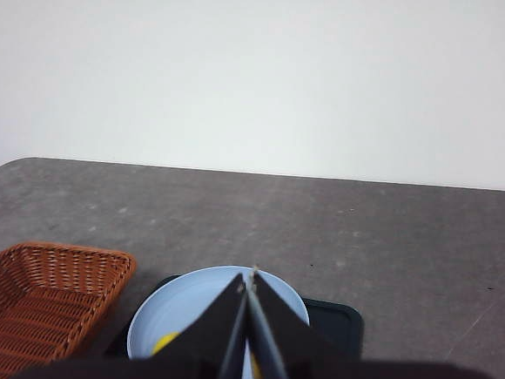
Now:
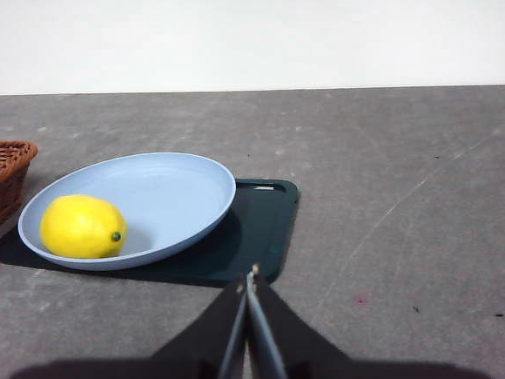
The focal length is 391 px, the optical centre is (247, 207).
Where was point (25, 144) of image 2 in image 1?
[126, 258]
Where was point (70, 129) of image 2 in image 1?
[147, 213]
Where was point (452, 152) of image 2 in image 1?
[504, 284]
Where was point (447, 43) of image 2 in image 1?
[500, 152]
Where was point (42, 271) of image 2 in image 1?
out of view
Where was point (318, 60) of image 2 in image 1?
[373, 157]
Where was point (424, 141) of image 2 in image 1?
[478, 265]
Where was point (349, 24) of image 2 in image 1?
[406, 130]
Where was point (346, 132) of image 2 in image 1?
[402, 245]
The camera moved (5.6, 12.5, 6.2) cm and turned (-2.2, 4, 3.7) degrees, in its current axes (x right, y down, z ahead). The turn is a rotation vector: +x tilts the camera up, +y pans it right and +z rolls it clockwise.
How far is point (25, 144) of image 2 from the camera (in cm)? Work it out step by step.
Match in image 1: (126, 258)
Lens distortion: small
Corrected for the turn = (126, 258) rotated by (2.2, -4, -3.7) degrees = (99, 253)
Disparity in y = 253 - 144 = 109 px
Pixels from centre = 253 - 207 = 46 px
Depth = (focal length * move down - pixels from centre * move ahead) / disparity = (391 * 12.5 - 46 * 6.2) / 109 = (4887.5 - 285.2) / 109 = 4602.3 / 109 = 42.2 cm
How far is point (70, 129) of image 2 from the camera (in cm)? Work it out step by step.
Match in image 1: (147, 213)
Lens distortion: small
Corrected for the turn = (147, 213) rotated by (2.2, -4, -3.7) degrees = (117, 205)
Disparity in y = 205 - 129 = 76 px
Pixels from centre = 205 - 207 = -2 px
Depth = (focal length * move down - pixels from centre * move ahead) / disparity = (391 * 12.5 - (-2) * 6.2) / 76 = (4887.5 - (-12.4)) / 76 = 4899.9 / 76 = 64.5 cm
